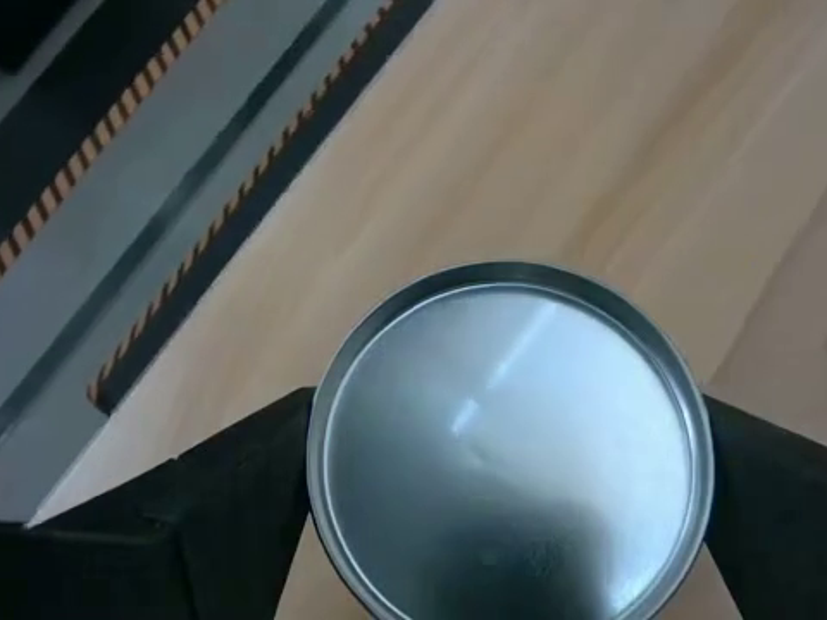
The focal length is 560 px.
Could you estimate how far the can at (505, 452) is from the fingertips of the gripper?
1.5 centimetres
